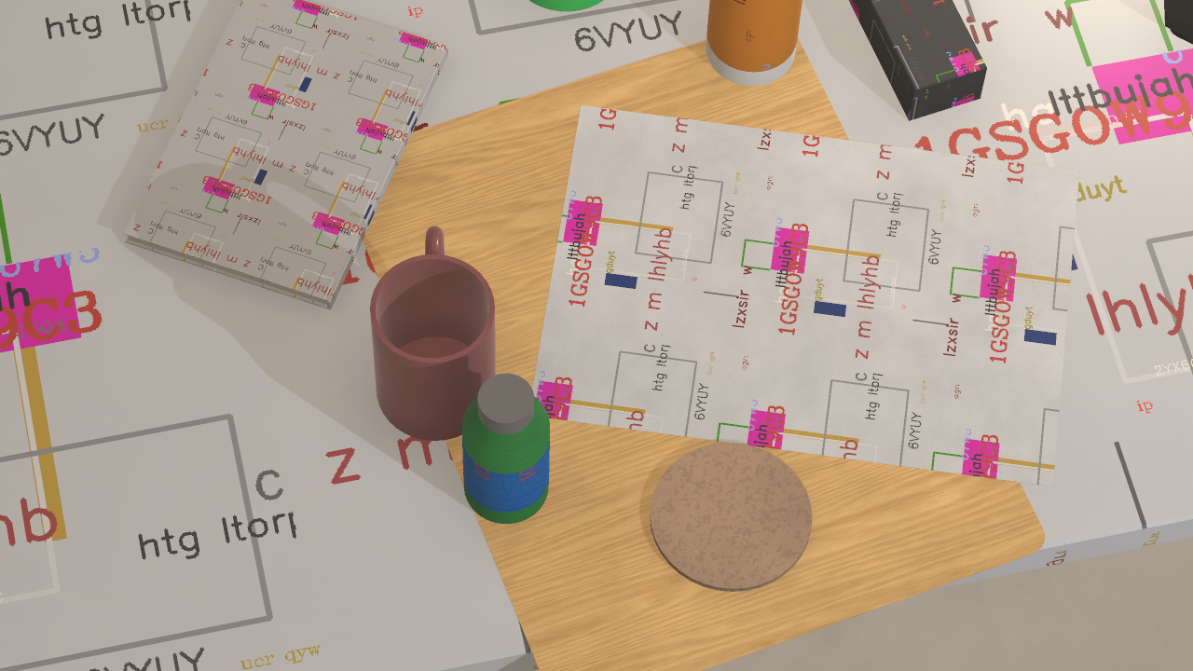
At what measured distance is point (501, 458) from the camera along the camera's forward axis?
70.58 inches

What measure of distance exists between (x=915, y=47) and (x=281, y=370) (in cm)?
41.9

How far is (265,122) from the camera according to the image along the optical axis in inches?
77.56

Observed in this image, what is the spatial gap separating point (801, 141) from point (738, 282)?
104 mm

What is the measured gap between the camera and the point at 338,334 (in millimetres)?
1915

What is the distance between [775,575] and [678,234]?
22.5 centimetres

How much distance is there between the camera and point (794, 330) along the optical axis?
192.2 centimetres

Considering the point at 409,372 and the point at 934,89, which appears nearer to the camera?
the point at 409,372

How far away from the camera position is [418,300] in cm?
187.1

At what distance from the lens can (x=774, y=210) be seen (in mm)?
1960

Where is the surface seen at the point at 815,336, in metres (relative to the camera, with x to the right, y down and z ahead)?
(0.126, 0.001, 1.920)

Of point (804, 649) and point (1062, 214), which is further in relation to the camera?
point (804, 649)

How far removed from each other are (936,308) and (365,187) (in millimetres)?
337

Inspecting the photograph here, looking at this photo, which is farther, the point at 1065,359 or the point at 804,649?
the point at 804,649

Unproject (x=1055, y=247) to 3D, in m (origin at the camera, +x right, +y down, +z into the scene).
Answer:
(0.267, -0.051, 1.952)

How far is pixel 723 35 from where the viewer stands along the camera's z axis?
1969 millimetres

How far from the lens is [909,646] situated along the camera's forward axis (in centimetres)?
251.2

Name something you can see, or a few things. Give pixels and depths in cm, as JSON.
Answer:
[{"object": "book", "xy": [287, 147], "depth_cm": 196.2}, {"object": "bottle", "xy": [506, 450], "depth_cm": 179.0}]
